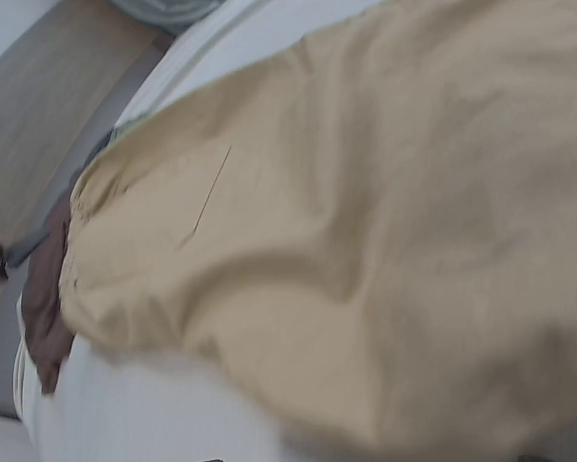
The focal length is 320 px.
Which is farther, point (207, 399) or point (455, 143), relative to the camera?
point (207, 399)

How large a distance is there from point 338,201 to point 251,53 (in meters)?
0.322

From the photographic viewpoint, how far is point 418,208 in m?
0.112

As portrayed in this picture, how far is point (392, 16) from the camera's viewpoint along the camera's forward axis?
18.4 centimetres

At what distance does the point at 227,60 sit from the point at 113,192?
0.242 m

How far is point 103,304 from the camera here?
7.98 inches

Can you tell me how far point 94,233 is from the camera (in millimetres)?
252

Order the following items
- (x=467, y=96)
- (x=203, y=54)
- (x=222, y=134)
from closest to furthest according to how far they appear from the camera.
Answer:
(x=467, y=96), (x=222, y=134), (x=203, y=54)

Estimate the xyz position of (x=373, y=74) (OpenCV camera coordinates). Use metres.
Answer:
(0.046, -0.094, 0.179)

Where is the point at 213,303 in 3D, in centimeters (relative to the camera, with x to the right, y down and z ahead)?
(-3.7, 3.4, 15.3)

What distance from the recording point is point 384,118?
0.153 meters

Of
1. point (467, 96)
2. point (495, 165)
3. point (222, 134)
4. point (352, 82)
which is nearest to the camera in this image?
point (495, 165)

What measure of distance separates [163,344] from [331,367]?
0.123 meters

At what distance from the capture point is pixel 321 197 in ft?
0.496

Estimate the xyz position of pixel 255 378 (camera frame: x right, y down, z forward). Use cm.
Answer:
(-1.5, 5.7, 11.7)

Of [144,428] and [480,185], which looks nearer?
[480,185]

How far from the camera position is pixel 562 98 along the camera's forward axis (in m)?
0.093

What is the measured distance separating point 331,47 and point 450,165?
13.9 cm

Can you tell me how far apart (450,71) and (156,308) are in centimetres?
19.2

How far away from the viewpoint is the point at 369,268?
11.3 cm

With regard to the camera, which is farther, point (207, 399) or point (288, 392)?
point (207, 399)

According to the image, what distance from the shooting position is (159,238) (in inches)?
8.14

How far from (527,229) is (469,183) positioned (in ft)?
0.097
